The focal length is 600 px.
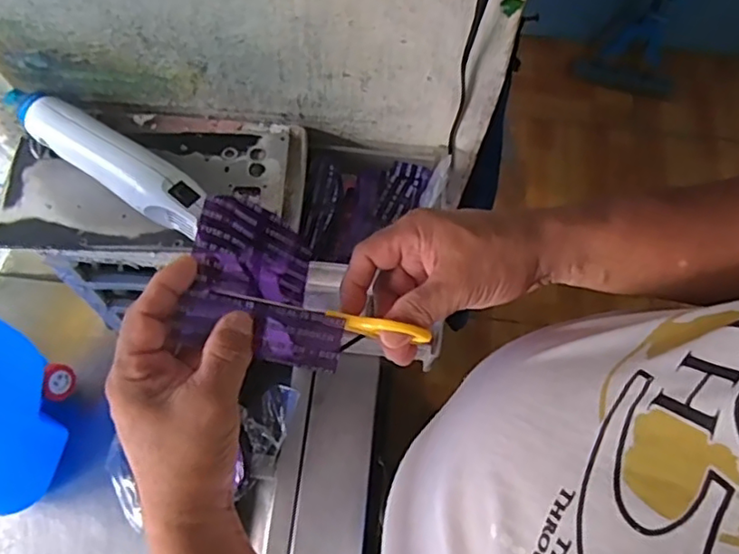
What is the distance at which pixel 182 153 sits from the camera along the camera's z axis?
21.05 inches

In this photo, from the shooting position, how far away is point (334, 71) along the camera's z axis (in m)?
0.492

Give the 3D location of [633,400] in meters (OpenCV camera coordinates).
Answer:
(0.117, 0.055, 0.266)

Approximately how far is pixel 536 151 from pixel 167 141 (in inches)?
44.78

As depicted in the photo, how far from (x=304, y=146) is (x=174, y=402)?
30.6 cm

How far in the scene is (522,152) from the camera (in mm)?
1484

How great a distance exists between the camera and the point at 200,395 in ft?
1.007

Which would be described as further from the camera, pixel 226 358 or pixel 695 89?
pixel 695 89

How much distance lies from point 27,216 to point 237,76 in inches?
8.35

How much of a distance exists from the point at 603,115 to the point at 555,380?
1.405m

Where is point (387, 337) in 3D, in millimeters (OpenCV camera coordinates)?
(10, 35, 348)

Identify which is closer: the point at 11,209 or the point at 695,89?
the point at 11,209

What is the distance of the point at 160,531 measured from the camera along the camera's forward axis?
299 mm

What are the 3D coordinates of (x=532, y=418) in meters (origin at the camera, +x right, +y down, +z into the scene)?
(0.083, 0.072, 0.306)

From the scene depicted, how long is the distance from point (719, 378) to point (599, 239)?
0.122m

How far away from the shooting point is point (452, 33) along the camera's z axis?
0.444 meters

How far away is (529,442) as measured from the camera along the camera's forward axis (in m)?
0.295

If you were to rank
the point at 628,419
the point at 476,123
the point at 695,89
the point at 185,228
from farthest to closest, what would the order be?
the point at 695,89 → the point at 476,123 → the point at 185,228 → the point at 628,419

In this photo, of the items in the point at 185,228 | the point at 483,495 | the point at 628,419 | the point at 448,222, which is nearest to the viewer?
the point at 628,419

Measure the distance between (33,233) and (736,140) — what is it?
5.296 ft

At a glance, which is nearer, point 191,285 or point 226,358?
point 226,358

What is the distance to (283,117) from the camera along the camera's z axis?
546 millimetres

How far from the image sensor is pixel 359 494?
0.673 m
